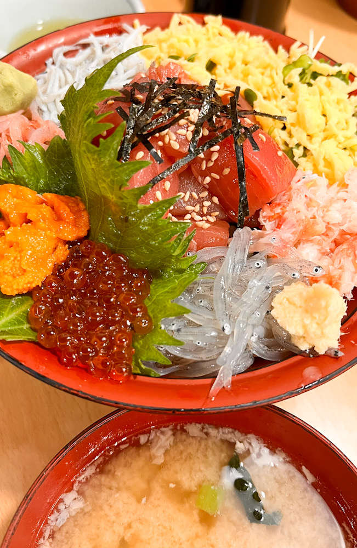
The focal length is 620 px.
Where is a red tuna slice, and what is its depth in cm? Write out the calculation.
Pixel: (258, 172)
Endpoints: (195, 176), (295, 169)
Span in pixels = √((295 − 195)² + (176 − 169)²) = 100 px
Actual span ≈ 4.0 cm
Distance from the camera = focal length × actual span ÷ span in pixels = 620 × 4.0 ÷ 100 = 24.8 cm
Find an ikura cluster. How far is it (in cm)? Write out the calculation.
Pixel: (92, 310)
Endpoints: (89, 240), (96, 376)
Span in pixels = √((96 − 89)² + (376 − 240)²) = 136 px
Actual span ≈ 4.7 cm
Distance from the camera = focal length × actual span ÷ span in pixels = 620 × 4.7 ÷ 136 = 21.4 cm
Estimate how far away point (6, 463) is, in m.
0.249
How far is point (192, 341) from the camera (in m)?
0.224
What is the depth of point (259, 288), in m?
0.231
